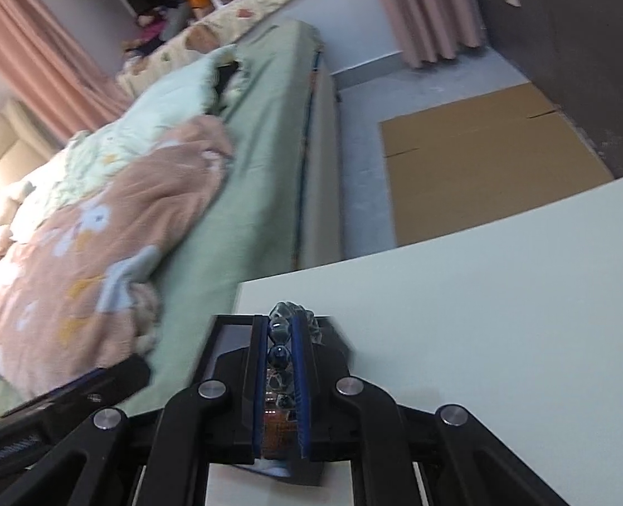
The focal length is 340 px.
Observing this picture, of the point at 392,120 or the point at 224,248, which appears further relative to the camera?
the point at 392,120

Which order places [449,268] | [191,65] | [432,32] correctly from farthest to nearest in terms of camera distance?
1. [432,32]
2. [191,65]
3. [449,268]

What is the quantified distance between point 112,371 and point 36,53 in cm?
222.5

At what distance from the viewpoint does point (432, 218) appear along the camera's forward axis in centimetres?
90.5

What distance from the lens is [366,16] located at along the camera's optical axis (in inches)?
52.37

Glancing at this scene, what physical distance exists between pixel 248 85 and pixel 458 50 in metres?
1.196

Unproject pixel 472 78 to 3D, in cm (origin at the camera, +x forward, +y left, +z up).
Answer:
(122.4, -71.8, 73.3)

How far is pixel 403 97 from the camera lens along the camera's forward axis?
4.429 ft

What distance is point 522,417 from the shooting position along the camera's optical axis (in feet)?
0.598

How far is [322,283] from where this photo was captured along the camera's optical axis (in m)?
0.334

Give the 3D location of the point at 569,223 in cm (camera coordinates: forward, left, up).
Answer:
(24.4, -23.4, 2.2)

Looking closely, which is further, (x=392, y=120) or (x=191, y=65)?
(x=392, y=120)

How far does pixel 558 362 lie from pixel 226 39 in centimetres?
178.7

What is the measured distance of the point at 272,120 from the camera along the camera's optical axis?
67.6 centimetres

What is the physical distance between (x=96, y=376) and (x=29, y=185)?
1549 mm

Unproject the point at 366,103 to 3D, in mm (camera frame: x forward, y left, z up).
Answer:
(1452, -266, 677)

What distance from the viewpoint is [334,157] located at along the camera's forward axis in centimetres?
101.7

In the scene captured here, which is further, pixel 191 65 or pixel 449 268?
pixel 191 65

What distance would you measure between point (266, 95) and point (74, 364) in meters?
0.704

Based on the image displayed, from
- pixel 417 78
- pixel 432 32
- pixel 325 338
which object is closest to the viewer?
pixel 325 338

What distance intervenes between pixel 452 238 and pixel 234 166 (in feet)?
1.380

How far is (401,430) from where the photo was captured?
0.221ft

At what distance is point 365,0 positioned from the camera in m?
1.266
